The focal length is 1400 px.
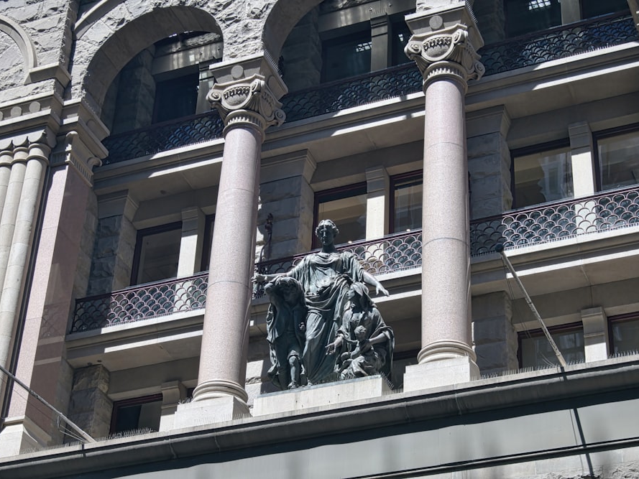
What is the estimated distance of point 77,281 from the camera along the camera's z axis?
93.4ft

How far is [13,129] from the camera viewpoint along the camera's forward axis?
1100 inches

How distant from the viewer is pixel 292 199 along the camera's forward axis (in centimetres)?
2821

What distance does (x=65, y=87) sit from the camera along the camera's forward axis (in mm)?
28597

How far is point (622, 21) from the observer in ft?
89.5

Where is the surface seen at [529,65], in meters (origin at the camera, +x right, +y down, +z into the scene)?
(4.10, -3.40, 27.34)

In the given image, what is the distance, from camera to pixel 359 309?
2212 centimetres

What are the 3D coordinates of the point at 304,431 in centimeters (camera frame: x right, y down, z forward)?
(-22, 284, 2071)

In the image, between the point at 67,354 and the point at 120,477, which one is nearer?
the point at 120,477

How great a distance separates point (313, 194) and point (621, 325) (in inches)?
288

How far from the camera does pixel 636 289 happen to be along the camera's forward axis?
24511 mm

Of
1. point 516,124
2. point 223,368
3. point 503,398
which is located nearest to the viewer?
point 503,398

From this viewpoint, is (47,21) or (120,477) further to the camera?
(47,21)

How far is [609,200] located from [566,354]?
289 cm

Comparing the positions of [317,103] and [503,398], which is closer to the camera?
[503,398]

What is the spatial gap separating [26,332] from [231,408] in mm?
4953

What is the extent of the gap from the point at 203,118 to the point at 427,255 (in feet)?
28.1

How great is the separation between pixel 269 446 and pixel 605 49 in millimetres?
10841

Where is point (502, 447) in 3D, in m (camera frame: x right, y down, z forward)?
(2.53, 2.89, 19.43)

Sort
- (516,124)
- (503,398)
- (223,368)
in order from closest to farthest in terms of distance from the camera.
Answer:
(503,398), (223,368), (516,124)

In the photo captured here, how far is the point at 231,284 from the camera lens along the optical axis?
2441 cm

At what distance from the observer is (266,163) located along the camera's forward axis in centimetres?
2887

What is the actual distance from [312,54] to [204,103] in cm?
273
